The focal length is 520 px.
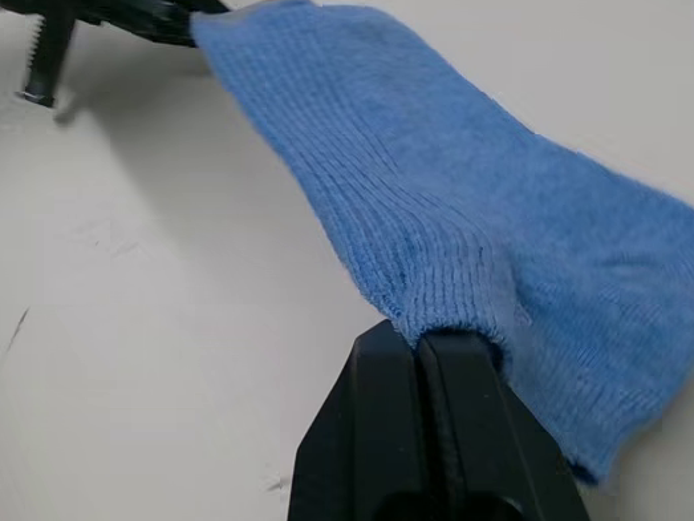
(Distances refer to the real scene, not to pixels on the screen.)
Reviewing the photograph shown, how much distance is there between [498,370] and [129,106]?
212 mm

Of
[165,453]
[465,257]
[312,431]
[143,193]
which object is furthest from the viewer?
[143,193]

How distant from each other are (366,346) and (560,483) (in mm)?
32

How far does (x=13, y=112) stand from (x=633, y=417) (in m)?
0.29

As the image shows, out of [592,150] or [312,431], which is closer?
[312,431]

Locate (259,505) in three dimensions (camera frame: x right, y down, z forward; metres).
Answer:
(-0.023, 0.063, 0.132)

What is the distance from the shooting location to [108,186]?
0.705 ft

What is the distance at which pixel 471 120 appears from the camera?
0.17 meters

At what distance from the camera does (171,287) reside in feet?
0.58

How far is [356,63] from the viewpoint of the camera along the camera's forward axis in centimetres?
17.8

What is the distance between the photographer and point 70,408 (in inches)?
6.42

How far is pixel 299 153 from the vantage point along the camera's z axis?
0.15 m

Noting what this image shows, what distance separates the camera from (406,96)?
0.17 m

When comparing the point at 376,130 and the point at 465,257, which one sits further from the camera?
the point at 376,130

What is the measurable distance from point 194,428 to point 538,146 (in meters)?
0.13

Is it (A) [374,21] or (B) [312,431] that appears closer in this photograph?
(B) [312,431]

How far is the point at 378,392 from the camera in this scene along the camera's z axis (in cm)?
6.8

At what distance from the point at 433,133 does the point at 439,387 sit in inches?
4.39

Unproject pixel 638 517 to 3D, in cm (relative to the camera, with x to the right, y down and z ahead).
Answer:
(6.5, 5.7, 11.0)

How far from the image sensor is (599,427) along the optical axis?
10.8 cm

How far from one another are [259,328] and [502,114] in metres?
0.10

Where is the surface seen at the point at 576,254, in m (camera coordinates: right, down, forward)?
(0.059, -0.001, 0.132)

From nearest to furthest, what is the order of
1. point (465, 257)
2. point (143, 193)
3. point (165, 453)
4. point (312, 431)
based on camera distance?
point (312, 431) < point (465, 257) < point (165, 453) < point (143, 193)
